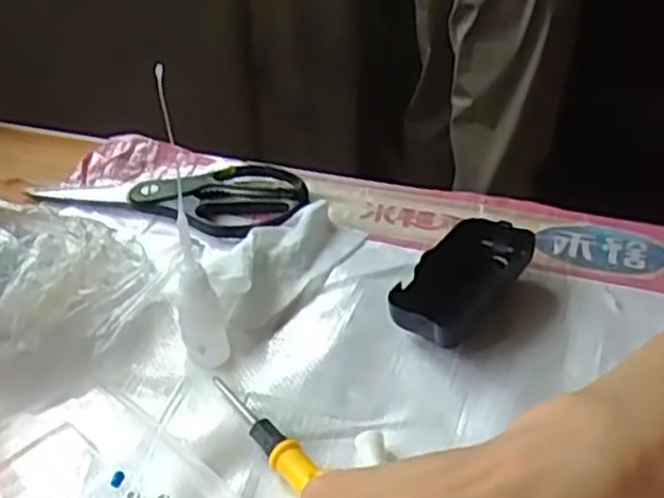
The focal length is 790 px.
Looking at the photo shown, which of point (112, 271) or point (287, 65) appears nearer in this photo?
point (112, 271)

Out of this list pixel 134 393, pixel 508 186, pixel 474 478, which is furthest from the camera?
pixel 508 186

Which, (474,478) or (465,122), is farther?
(465,122)

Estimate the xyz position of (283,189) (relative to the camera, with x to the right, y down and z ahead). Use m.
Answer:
(-0.037, -0.045, 0.598)

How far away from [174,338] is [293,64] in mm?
1089

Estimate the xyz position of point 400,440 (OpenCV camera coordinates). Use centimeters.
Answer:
(3.5, 9.9, 40.8)

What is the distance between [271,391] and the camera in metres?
0.434

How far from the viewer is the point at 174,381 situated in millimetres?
448

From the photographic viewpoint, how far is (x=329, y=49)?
4.753ft

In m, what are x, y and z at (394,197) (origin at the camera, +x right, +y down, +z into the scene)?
(0.047, -0.039, 0.599)

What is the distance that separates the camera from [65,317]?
447 millimetres

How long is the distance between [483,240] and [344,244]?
94 millimetres

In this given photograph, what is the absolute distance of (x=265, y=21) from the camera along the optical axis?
4.665 ft

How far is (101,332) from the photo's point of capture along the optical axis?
0.445 m

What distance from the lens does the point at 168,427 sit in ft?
1.356

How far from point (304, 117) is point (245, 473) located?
1.224m

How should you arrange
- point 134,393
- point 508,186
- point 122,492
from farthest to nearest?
1. point 508,186
2. point 134,393
3. point 122,492

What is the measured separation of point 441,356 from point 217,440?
135 mm

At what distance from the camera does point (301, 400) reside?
1.396 feet

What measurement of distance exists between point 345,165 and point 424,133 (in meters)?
0.176

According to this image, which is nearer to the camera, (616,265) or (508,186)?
(616,265)

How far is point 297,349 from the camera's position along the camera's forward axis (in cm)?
46.2

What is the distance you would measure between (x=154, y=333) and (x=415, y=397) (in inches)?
6.71
